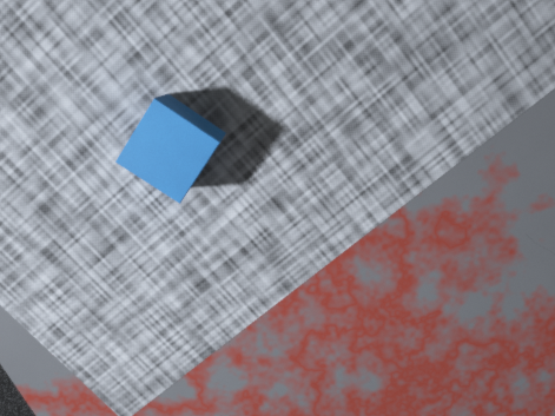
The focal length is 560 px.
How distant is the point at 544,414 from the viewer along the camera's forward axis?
395 mm

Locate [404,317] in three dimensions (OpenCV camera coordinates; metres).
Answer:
(0.085, 0.073, 0.375)

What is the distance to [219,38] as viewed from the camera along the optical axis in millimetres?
329

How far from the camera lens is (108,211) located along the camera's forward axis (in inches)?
13.95

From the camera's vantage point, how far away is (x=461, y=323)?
377mm

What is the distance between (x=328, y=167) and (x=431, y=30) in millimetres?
99

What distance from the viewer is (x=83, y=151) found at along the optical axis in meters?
0.345

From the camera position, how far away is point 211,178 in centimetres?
35.0

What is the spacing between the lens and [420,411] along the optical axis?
394 millimetres

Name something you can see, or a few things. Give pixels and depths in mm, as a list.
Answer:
- block [170,146]: 303 mm

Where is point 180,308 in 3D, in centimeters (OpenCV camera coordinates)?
(-6.4, 6.6, 37.1)

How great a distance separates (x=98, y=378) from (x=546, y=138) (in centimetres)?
33.1

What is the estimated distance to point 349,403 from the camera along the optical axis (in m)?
0.392
